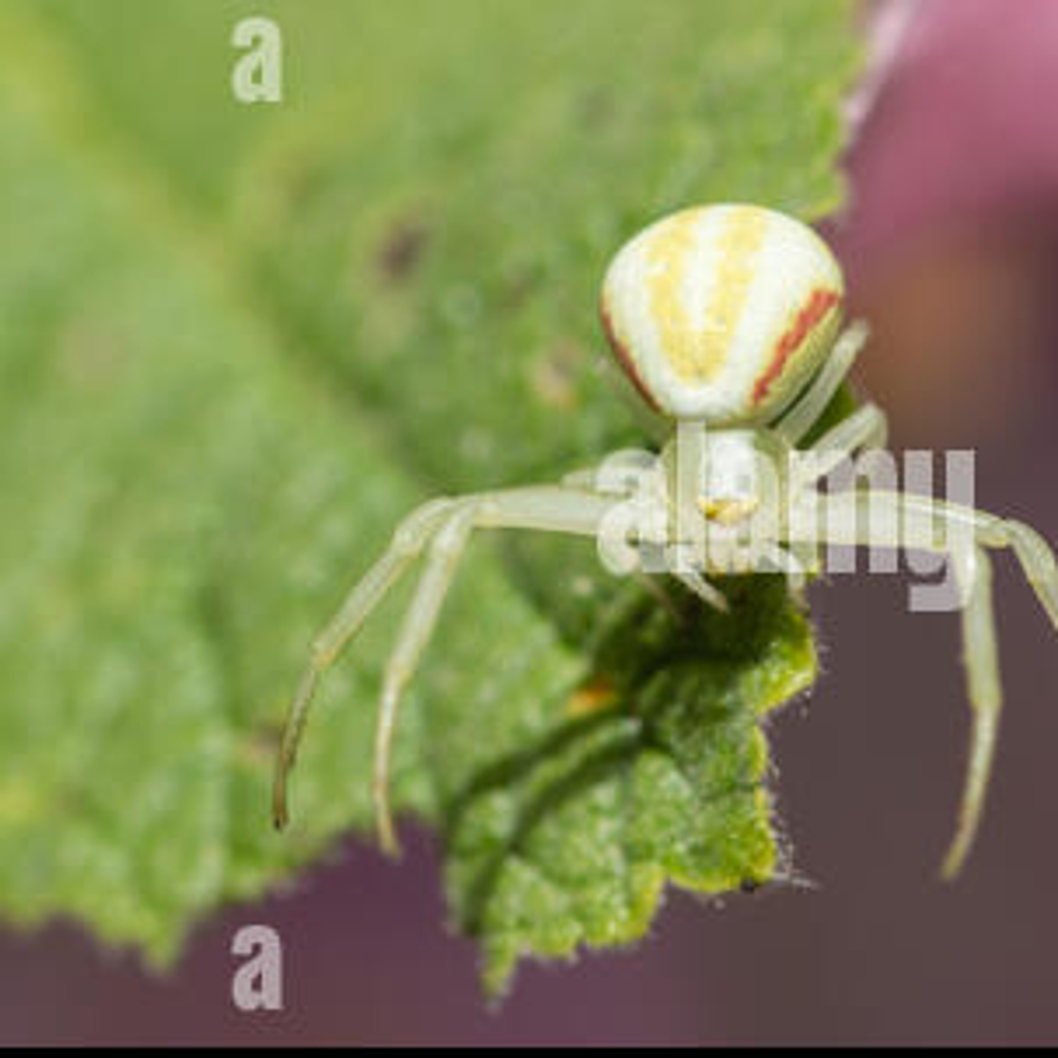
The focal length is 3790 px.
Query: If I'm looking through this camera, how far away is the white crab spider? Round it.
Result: Approx. 0.10 m.
